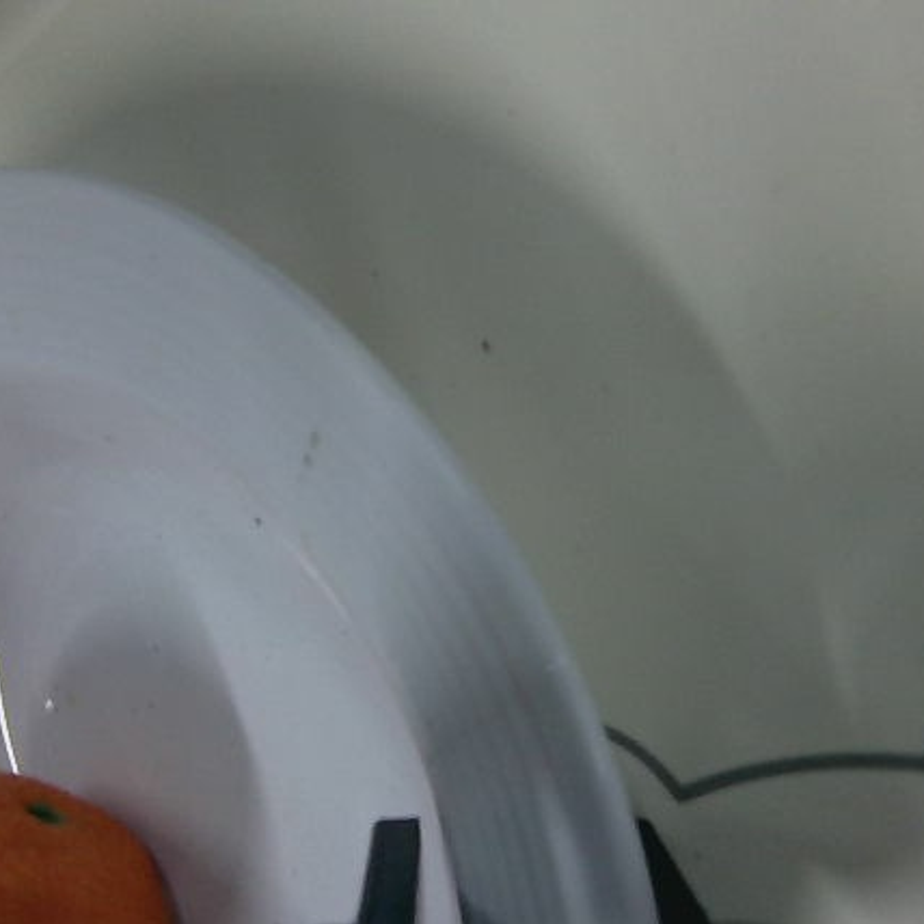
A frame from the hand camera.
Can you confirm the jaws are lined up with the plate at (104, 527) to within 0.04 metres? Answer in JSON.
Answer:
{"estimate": false}
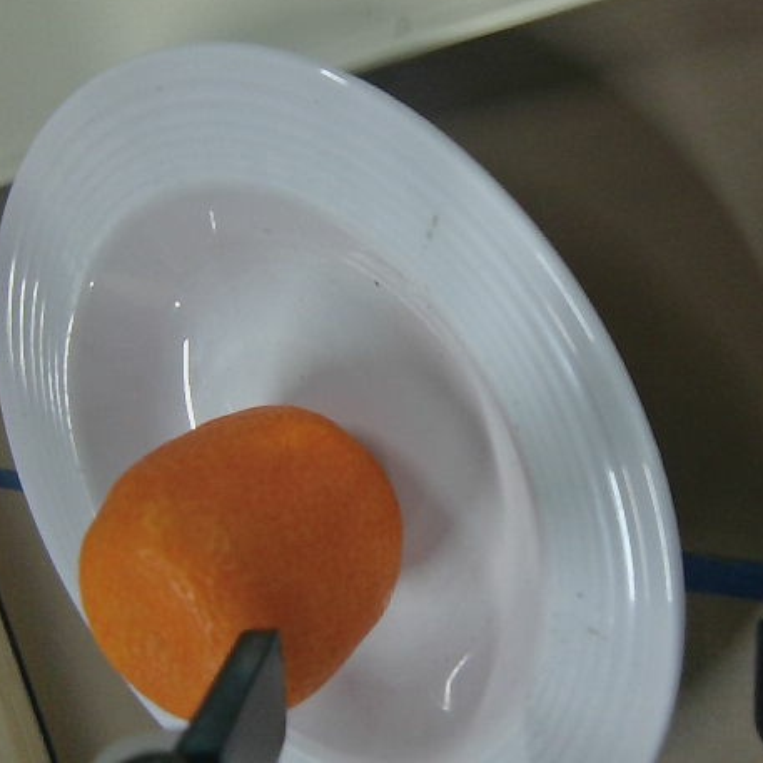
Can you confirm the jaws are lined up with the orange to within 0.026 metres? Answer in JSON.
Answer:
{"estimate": false}
